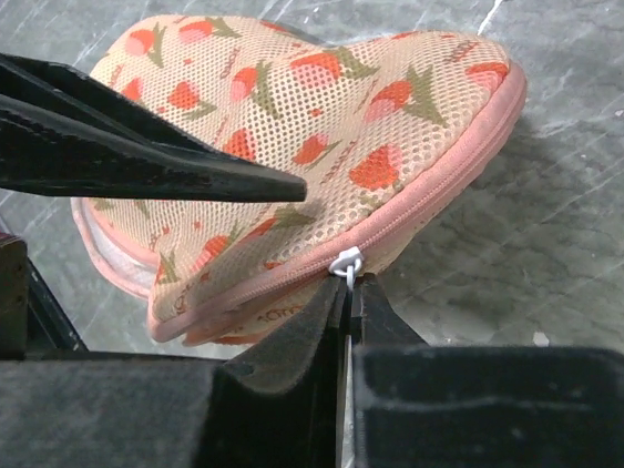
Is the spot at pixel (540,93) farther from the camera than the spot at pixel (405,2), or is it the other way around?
The spot at pixel (405,2)
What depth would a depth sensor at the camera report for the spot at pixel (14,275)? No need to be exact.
Around 15 centimetres
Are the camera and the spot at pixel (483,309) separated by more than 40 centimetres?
No
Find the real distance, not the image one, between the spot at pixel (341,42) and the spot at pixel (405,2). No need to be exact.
Around 4 centimetres
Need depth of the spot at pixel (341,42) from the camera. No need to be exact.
Around 29 centimetres
